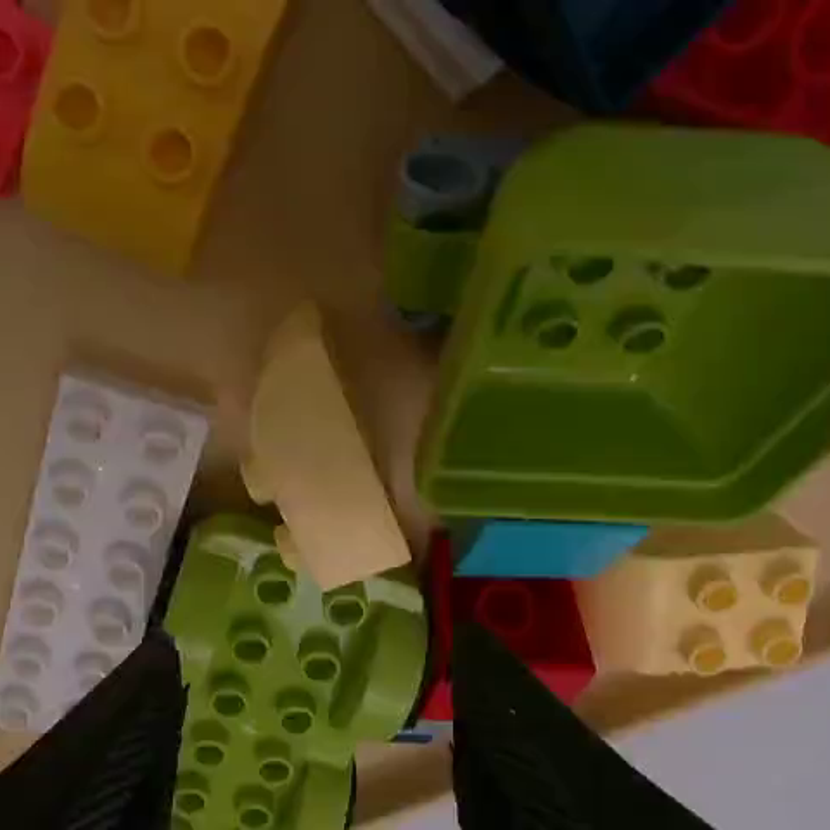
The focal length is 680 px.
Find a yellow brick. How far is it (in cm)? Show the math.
Position in the image: (154, 121)
Opposite edges: (43, 75), (236, 139)
Apparent span = √((236 - 43)² + (139 - 75)²) = 203 px
Real span ≈ 3.3 cm
Distance = focal length × real span / apparent span = 680 × 3.3 / 203 = 11.1 cm
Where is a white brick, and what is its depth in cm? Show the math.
Position in the image: (95, 554)
Opposite edges: (22, 546), (159, 578)
Apparent span = √((159 - 22)² + (578 - 546)²) = 141 px
Real span ≈ 3.2 cm
Distance = focal length × real span / apparent span = 680 × 3.2 / 141 = 15.4 cm
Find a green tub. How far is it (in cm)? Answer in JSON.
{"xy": [647, 192], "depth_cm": 8.3}
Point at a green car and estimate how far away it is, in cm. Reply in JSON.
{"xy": [241, 649], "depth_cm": 14.7}
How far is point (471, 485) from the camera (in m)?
0.127
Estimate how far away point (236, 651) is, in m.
0.146
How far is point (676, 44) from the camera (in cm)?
8.7
